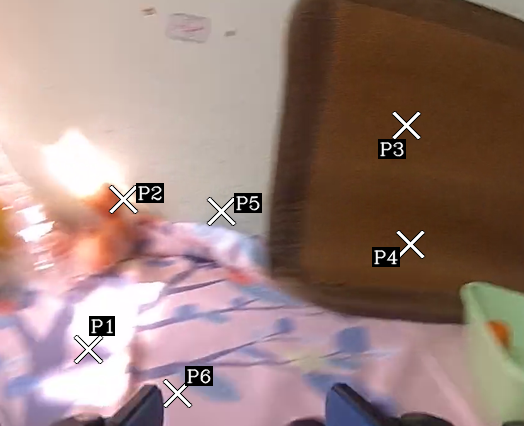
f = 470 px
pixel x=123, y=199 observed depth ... 43.2 centimetres
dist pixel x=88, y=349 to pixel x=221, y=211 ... 23.0 centimetres
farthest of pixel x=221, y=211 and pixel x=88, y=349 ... Pixel x=221, y=211
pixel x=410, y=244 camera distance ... 48.7 centimetres
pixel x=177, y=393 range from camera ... 25.5 centimetres
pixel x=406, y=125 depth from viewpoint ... 44.8 centimetres
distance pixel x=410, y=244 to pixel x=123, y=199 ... 29.8 centimetres
